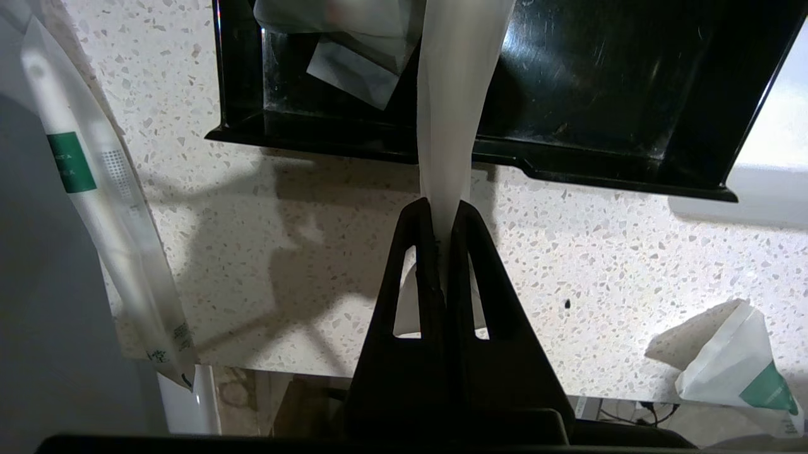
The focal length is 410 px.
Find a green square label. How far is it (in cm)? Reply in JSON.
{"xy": [65, 147], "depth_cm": 19.1}
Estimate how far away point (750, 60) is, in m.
0.16
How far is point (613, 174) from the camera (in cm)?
16.6
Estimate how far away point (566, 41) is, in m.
0.18
